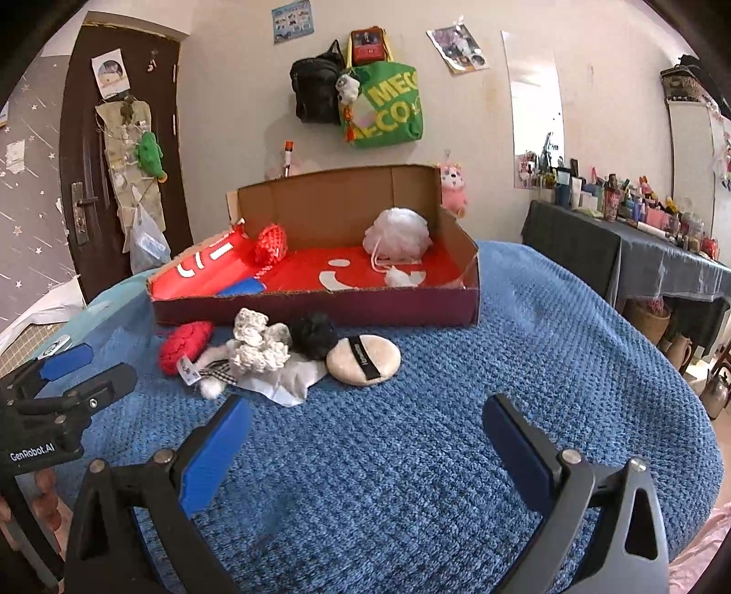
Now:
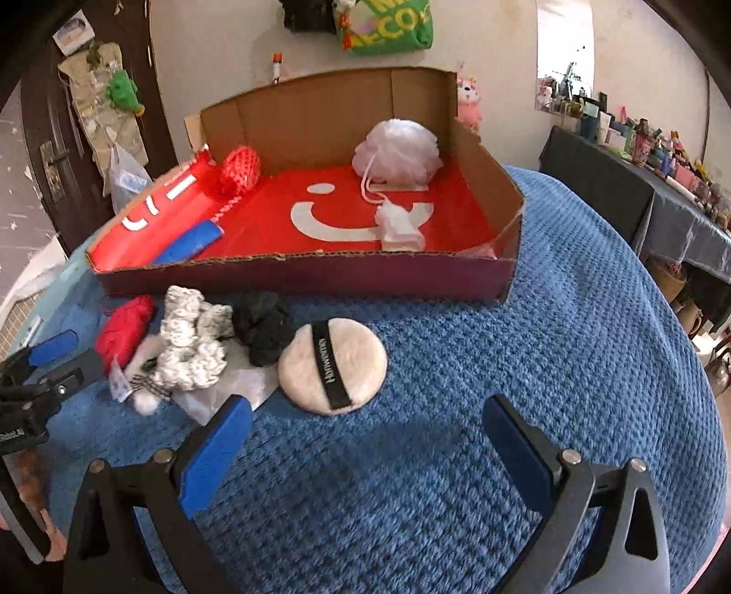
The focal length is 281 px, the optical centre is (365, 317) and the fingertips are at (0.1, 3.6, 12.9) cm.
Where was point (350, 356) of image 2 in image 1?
[376, 351]
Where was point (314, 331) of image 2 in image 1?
[350, 340]
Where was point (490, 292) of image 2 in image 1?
[466, 317]
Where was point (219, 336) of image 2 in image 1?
[281, 341]
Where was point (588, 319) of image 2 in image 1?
[542, 329]
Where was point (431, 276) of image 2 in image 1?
[424, 305]
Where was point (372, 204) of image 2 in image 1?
[380, 273]
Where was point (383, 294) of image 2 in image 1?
[393, 323]
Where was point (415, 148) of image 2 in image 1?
[411, 230]
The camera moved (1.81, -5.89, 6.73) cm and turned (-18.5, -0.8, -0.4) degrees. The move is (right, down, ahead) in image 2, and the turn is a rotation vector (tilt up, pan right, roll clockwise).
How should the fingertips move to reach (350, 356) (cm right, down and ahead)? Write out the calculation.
Match in image 1: (376, 351)
Lens distortion: small
Without the rotation = (376, 351) rotated by (18.5, 0.8, 0.4) degrees = (380, 259)
Shift in y = 259 - 356 = -97 px
Pixels from centre = 259 - 317 = -58 px
Depth = (focal length × move down - pixels from centre × move ahead) / shift = (281 × (-5.89) - (-58) × 6.73) / (-97) = (-1655.09 - (-390.34)) / (-97) = -1264.75 / (-97) = 13.0 cm
Right of the camera = (x - centre x) × depth / focal length = (350 - 365) × 13.0 / 281 = -0.7 cm
Down from the camera = (y - centre y) × depth / focal length = (356 - 317) × 13.0 / 281 = 1.8 cm
From the fingertips = (right, down, depth) - fingertips = (-0.7, 1.8, 13.0) - (0.1, 3.6, 12.9) = (-0.8, -1.8, 0.1) cm
Would closing now pinch that exact spot? maybe
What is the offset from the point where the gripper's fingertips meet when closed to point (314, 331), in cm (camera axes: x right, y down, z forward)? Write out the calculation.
Match in image 1: (350, 340)
Lens distortion: small
Without the rotation = (350, 340) rotated by (18.5, 0.8, 0.4) degrees = (354, 248)
Shift in y = 248 - 331 = -83 px
Pixels from centre = 248 - 317 = -69 px
Depth = (focal length × move down - pixels from centre × move ahead) / shift = (281 × (-5.89) - (-69) × 6.73) / (-83) = (-1655.09 - (-464.37)) / (-83) = -1190.72 / (-83) = 14.3 cm
Right of the camera = (x - centre x) × depth / focal length = (314 - 365) × 14.3 / 281 = -2.6 cm
Down from the camera = (y - centre y) × depth / focal length = (331 - 317) × 14.3 / 281 = 0.7 cm
From the fingertips = (right, down, depth) - fingertips = (-2.6, 0.7, 14.3) - (0.1, 3.6, 12.9) = (-2.7, -2.9, 1.4) cm
Would closing now pinch that exact spot? no
